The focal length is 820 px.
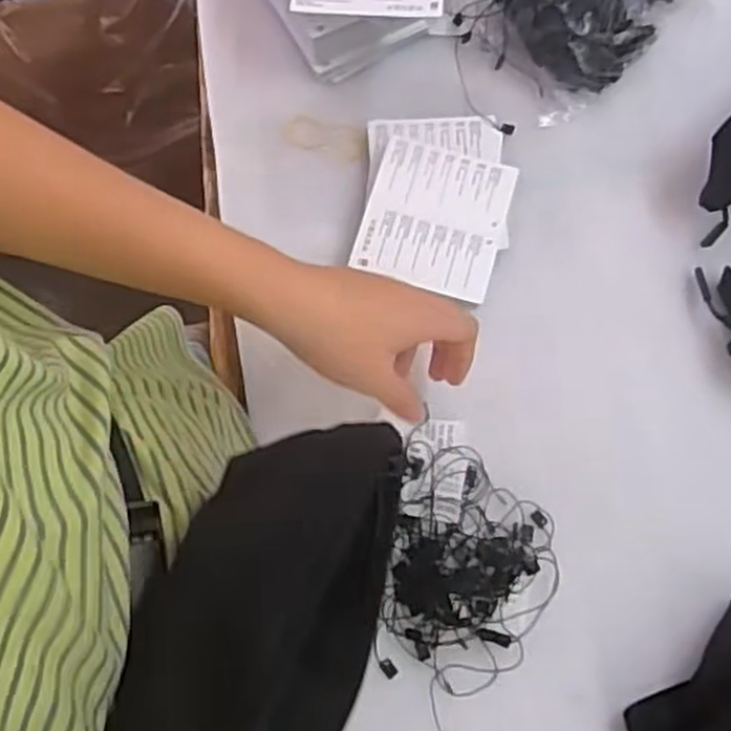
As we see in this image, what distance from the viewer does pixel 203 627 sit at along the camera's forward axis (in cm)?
33.8

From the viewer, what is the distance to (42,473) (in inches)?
11.88

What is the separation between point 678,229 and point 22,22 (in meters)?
0.667

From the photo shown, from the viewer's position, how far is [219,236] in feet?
1.284

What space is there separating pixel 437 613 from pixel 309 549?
17.4 cm

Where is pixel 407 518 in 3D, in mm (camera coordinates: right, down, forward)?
(26, 92, 505)

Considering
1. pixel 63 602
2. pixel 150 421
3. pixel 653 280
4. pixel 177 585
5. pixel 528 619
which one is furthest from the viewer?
pixel 653 280

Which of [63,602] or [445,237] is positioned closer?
[63,602]

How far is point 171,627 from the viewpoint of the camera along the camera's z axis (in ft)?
1.107

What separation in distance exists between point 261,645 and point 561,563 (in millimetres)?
234

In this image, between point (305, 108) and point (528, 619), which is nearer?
point (528, 619)

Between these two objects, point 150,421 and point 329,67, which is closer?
point 150,421

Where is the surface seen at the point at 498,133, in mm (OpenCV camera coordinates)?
(94, -164, 569)

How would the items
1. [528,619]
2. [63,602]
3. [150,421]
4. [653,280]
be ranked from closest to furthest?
[63,602] → [150,421] → [528,619] → [653,280]

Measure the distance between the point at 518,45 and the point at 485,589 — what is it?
0.376 meters

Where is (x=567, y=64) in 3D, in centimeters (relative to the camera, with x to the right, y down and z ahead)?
(14.2, -21.1, 56.2)

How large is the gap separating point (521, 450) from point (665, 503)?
93mm

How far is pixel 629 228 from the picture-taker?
56.8cm

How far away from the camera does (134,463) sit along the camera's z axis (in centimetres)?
38.2

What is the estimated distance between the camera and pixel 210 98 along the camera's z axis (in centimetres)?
58.7

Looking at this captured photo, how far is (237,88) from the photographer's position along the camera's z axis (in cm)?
59.0

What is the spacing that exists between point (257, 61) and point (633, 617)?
0.453 meters

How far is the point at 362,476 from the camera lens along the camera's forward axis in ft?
1.153
